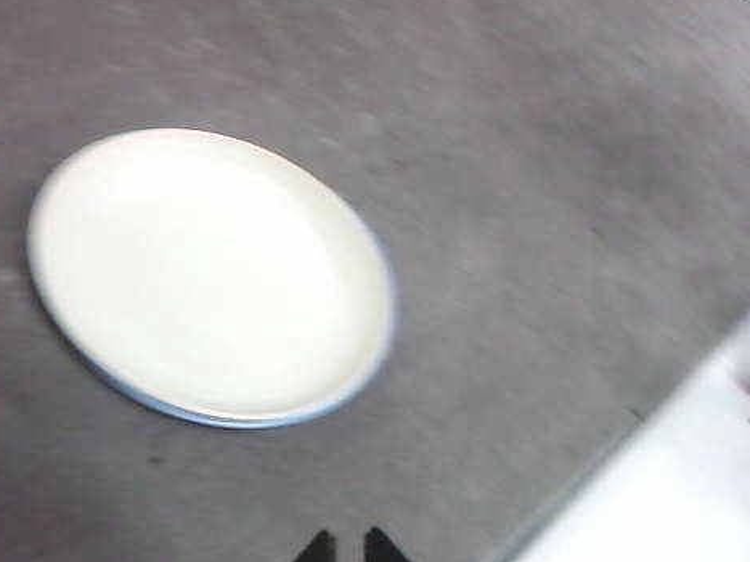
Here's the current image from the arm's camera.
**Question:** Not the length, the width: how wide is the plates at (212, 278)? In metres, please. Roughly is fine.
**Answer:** Roughly 0.22 metres

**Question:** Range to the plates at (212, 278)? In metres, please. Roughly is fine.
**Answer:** Roughly 0.44 metres

